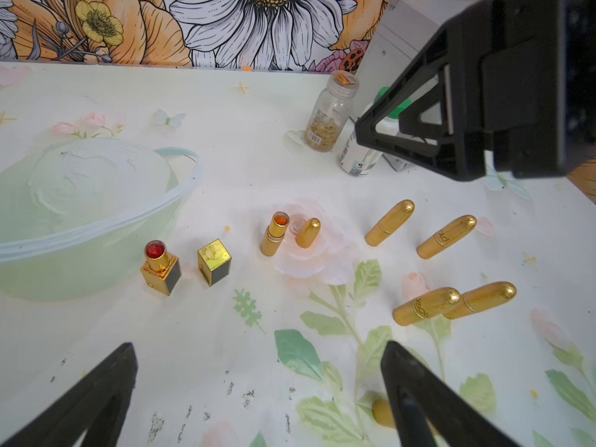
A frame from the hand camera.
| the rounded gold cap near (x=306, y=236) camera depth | 11.1 inches |
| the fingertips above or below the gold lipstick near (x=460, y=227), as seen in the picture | below |
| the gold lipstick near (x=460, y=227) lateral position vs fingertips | right by 8.3 inches |
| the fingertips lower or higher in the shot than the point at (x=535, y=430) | higher |
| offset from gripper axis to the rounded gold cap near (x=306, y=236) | right by 1.9 inches, then down by 2.3 inches |
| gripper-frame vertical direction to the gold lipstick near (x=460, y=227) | down |
